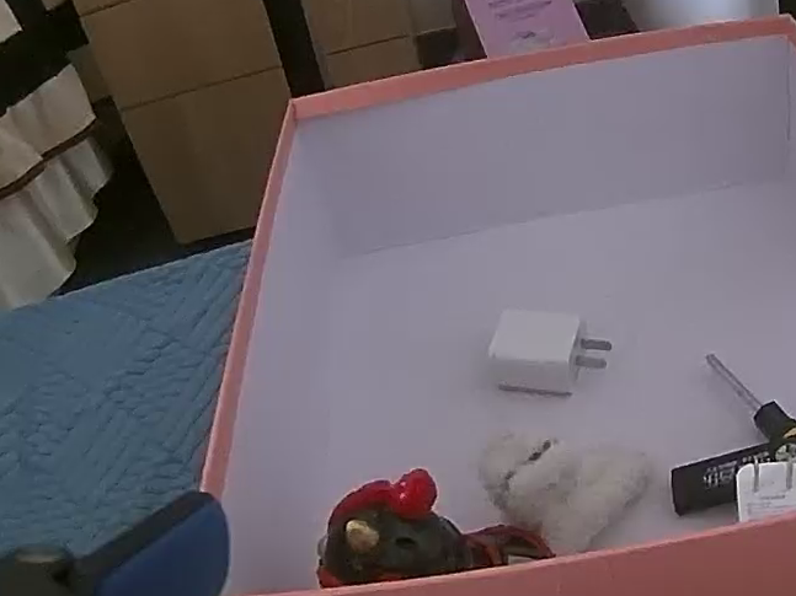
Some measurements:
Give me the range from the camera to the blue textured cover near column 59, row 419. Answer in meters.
0.517 meters
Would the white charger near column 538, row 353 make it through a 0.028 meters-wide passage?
no
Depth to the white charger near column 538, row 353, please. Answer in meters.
0.459 meters
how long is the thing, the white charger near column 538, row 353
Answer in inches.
2.4 inches
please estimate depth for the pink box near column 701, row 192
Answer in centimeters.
57.5 centimeters
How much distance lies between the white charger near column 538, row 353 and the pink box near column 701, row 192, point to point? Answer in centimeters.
18.5 centimeters
